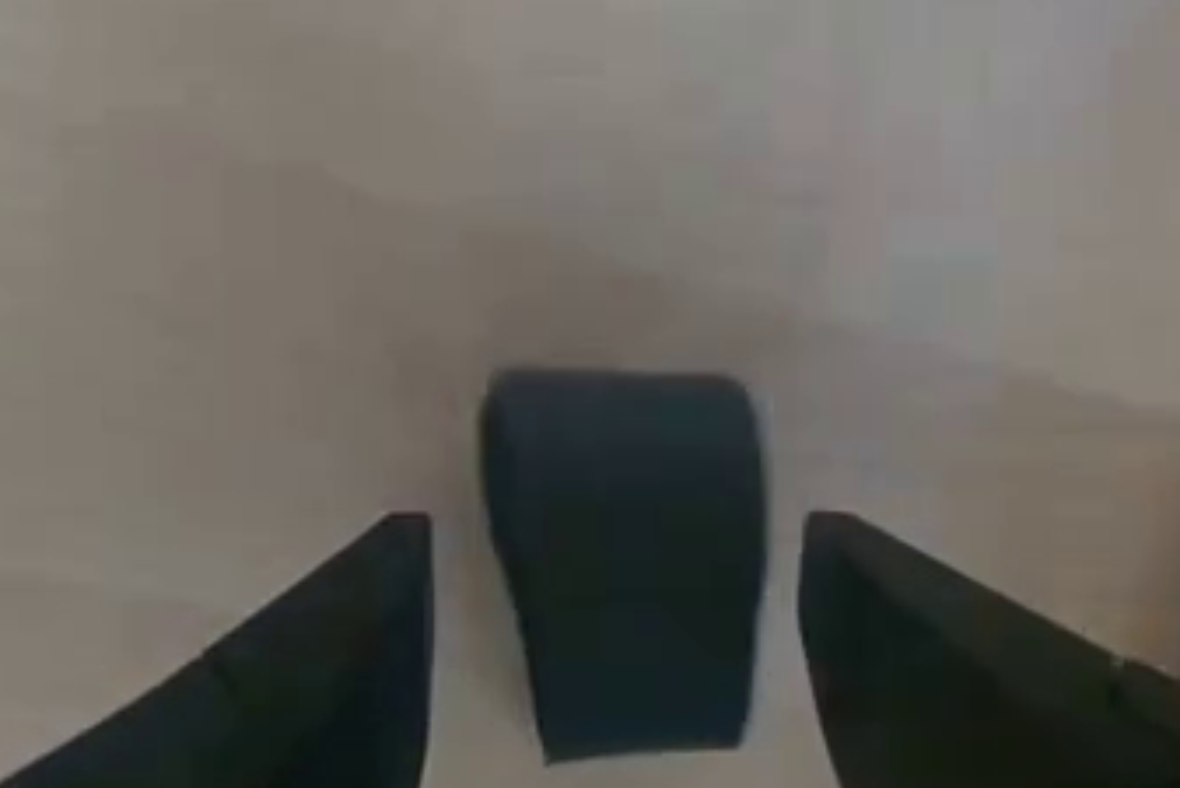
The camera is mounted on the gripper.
Looking at this photo, what's the depth of the small black block? No need to be exact.

About 5 in

To pick up the small black block, how wide is it across? No need to be exact.

About 1 in

